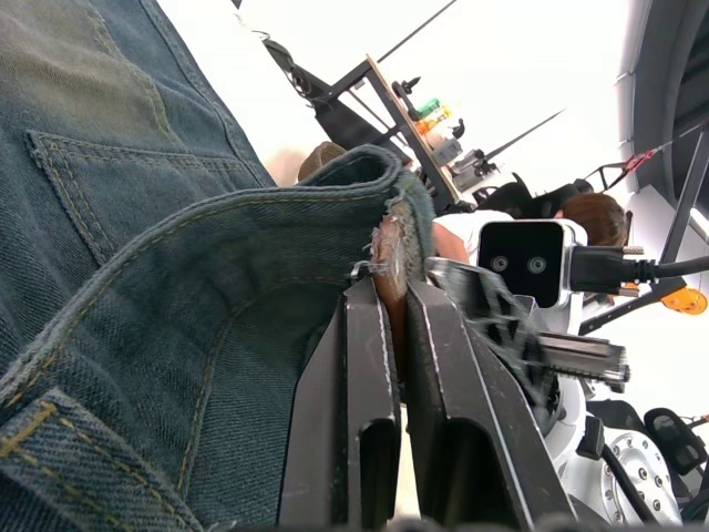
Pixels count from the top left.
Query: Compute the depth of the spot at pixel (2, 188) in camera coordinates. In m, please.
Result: ~0.133 metres
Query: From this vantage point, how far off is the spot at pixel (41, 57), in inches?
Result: ~7.4 inches
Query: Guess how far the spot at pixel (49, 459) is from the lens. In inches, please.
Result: ~3.2 inches
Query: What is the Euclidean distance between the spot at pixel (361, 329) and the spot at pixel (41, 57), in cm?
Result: ~20.7 centimetres
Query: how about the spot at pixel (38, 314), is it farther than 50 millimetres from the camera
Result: yes
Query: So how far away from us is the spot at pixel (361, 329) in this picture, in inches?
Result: ~2.8 inches
